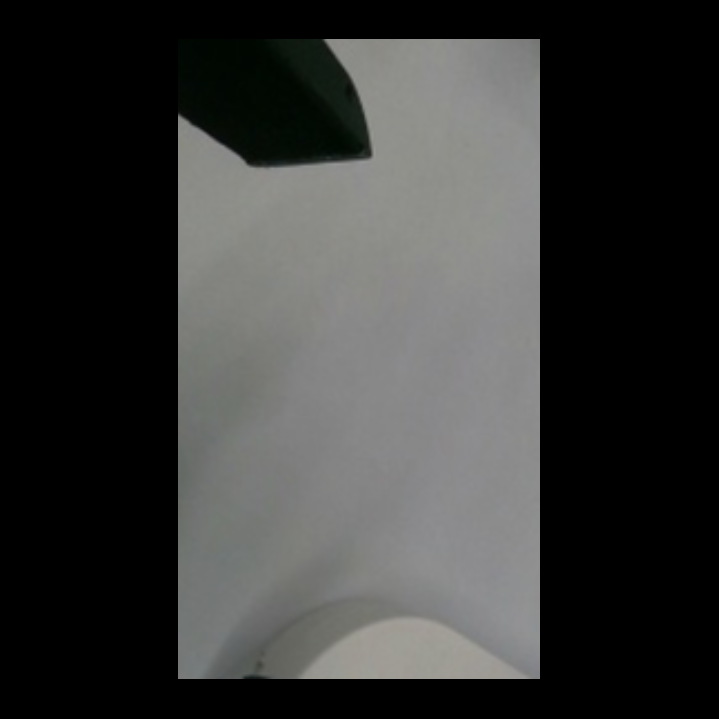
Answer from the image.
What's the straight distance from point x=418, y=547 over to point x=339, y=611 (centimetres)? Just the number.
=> 4.5
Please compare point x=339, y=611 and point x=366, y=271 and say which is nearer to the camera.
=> point x=339, y=611
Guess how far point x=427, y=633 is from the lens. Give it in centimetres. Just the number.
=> 17.7
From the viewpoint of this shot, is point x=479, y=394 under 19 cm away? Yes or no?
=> no
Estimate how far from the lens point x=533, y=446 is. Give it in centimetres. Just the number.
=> 25.8
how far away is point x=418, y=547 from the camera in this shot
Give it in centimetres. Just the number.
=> 21.5
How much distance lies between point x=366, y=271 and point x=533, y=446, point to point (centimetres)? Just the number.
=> 11.9
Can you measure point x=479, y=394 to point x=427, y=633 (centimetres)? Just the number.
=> 10.8
